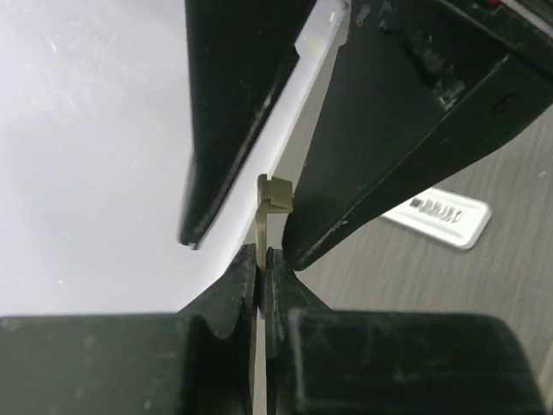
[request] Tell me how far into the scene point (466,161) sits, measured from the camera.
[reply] The depth is 8.8 cm.
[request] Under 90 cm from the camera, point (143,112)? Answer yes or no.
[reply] Yes
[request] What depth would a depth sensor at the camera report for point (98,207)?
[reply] 53.6 cm or so.
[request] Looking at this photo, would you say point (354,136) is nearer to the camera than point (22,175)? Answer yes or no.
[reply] Yes
